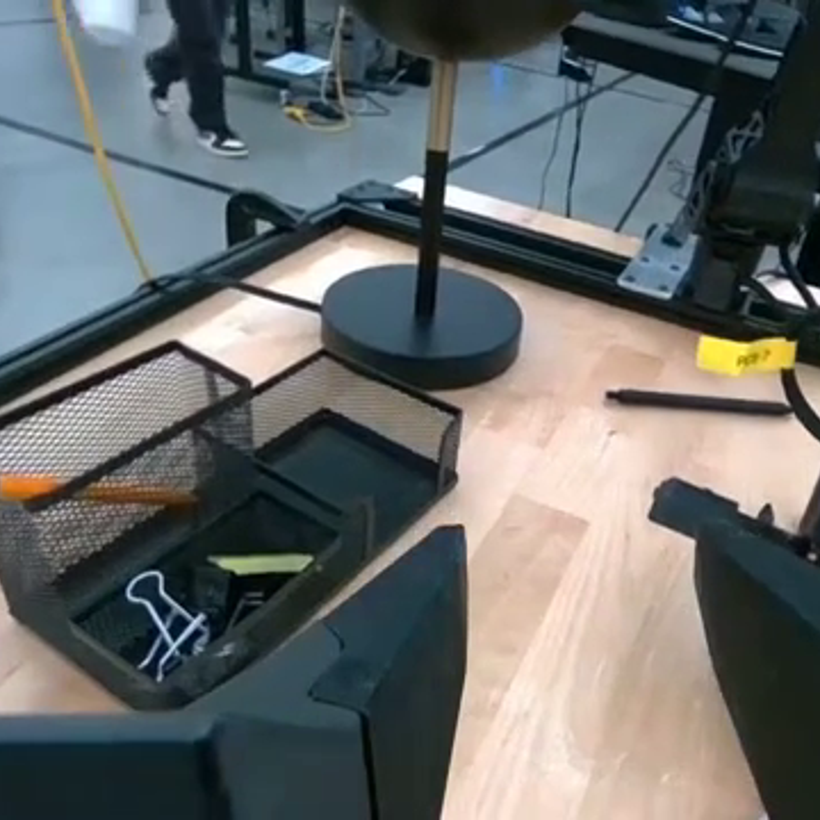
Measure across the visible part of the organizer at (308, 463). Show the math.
Actual size ≈ 22.0 cm
Edges: (7, 597), (443, 405)
Apparent size = √((443 - 7)² + (597 - 405)²) = 476 px
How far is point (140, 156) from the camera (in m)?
3.29
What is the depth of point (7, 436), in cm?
28.4
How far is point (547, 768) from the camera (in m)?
0.30
